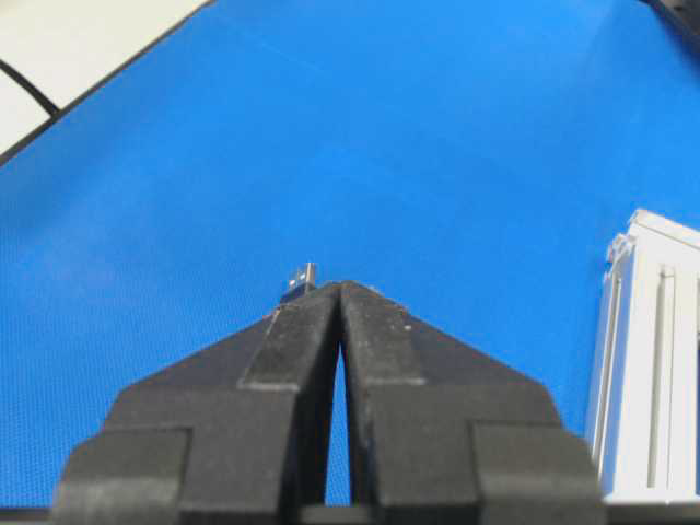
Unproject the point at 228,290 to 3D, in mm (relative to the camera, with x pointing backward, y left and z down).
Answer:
(-281, 47, 7)

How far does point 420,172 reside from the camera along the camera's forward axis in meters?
0.351

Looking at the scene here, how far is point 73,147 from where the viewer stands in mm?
328

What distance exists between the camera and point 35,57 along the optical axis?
389 millimetres

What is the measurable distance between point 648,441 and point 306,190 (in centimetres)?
17.7

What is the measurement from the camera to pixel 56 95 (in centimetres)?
36.8

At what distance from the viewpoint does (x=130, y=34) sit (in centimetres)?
41.5

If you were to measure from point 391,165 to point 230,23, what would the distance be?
14.2cm

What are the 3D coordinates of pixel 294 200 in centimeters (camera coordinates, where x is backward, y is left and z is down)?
(-32.3, 2.3, -3.3)

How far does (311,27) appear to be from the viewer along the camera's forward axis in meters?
0.422

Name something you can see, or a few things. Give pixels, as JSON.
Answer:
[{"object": "plug", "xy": [298, 282]}]

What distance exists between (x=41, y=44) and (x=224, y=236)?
19.0 centimetres

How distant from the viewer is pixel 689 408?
0.267 m

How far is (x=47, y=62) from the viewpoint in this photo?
38.7 centimetres
